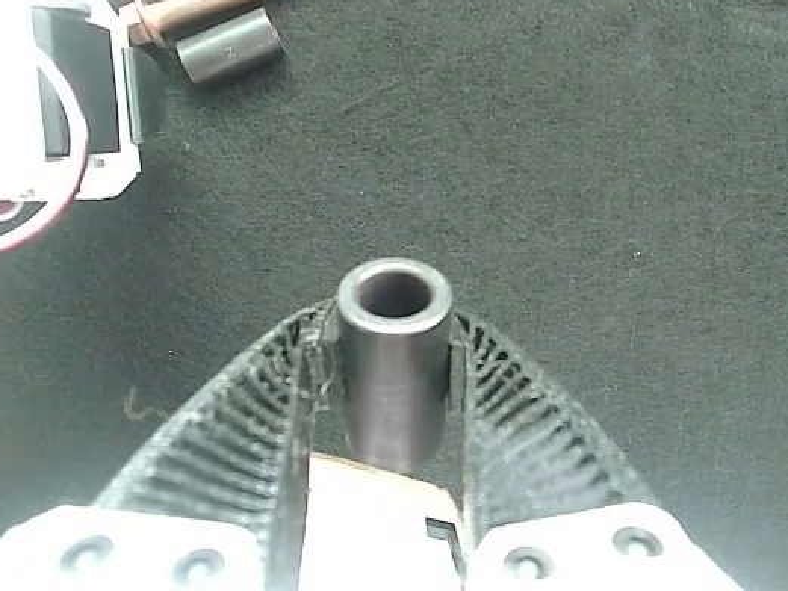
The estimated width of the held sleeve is 1.9 cm.
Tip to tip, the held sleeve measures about 4.2 cm.
